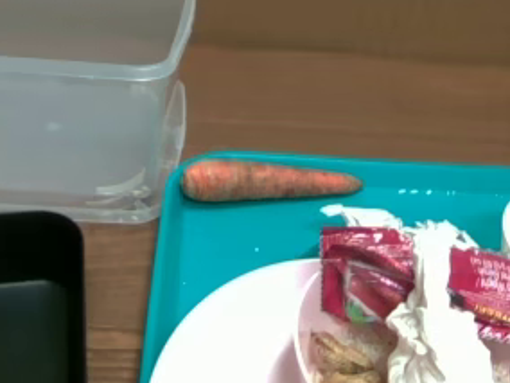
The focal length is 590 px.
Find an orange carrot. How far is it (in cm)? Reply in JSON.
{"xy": [214, 178], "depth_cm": 36.8}
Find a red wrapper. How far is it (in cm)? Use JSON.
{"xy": [501, 286], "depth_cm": 26.0}
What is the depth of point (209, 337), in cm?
27.0
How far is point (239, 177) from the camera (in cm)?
37.2
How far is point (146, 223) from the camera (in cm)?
36.3
